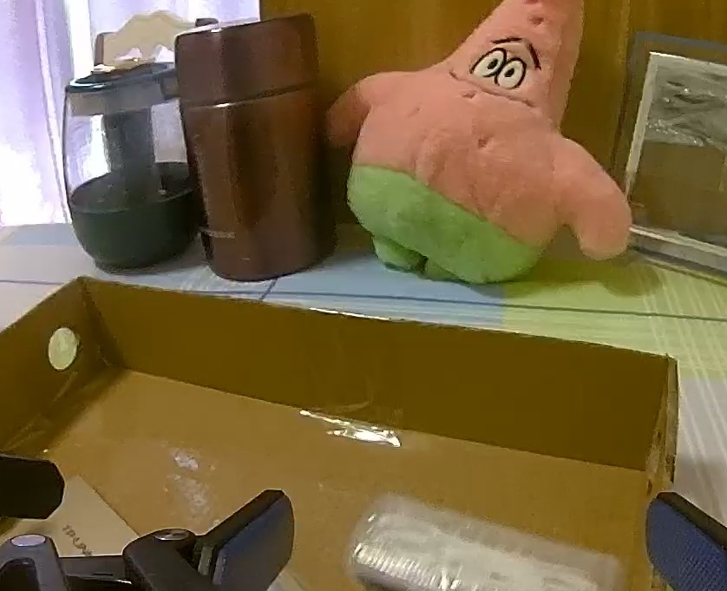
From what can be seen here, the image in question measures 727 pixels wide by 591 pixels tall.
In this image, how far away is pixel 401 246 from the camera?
1.545 ft

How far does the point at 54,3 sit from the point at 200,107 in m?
1.26

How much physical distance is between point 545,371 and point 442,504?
0.242 feet

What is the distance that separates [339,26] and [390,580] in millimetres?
444

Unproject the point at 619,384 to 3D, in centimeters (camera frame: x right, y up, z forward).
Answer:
(10.8, -3.7, 25.8)

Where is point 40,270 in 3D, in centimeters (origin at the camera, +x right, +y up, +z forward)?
(-29.9, 2.7, 54.5)

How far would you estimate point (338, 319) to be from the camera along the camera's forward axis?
12.00 inches

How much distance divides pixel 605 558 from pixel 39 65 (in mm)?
1710

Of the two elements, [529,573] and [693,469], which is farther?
[693,469]

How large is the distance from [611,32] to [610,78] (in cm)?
3.8

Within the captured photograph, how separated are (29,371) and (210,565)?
0.970ft

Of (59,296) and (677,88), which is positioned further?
(677,88)

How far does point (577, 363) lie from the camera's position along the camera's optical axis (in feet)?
0.86

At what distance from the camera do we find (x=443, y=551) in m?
0.18

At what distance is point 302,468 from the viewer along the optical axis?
300mm

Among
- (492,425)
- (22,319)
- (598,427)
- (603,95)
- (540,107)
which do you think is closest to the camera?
(598,427)

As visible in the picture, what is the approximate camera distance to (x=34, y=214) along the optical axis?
1.65 metres

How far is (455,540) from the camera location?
18.2 cm

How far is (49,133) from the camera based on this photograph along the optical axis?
1523mm

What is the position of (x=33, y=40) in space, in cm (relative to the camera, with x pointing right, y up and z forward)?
(-86.3, 65.2, 141.7)

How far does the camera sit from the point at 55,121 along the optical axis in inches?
58.87

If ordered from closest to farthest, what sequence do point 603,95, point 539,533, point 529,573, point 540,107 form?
point 529,573, point 539,533, point 540,107, point 603,95

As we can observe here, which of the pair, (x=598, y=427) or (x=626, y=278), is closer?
(x=598, y=427)
